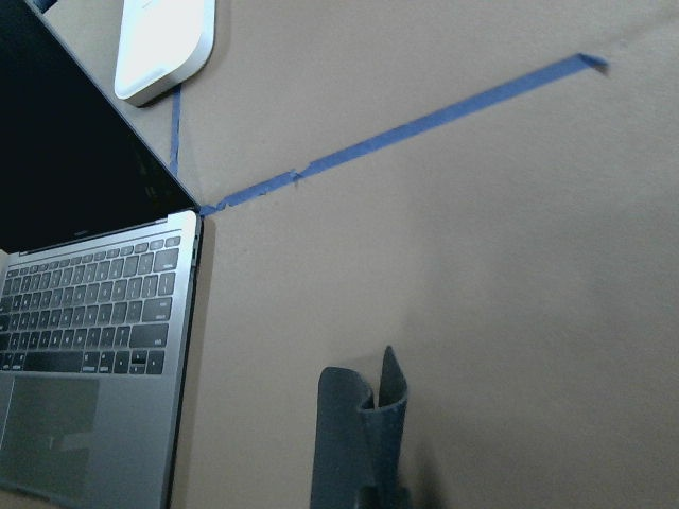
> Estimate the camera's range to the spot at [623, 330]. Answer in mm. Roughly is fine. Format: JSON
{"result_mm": 203}
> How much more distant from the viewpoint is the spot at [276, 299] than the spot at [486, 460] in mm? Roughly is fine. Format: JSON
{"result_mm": 91}
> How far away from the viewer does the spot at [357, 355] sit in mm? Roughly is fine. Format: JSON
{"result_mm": 268}
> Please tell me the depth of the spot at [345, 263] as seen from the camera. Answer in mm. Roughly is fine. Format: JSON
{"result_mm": 289}
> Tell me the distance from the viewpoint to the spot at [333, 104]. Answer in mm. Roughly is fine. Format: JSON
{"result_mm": 326}
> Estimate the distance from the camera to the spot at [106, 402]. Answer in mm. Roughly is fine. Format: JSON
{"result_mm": 370}
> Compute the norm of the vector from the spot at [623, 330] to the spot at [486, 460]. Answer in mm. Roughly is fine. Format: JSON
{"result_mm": 82}
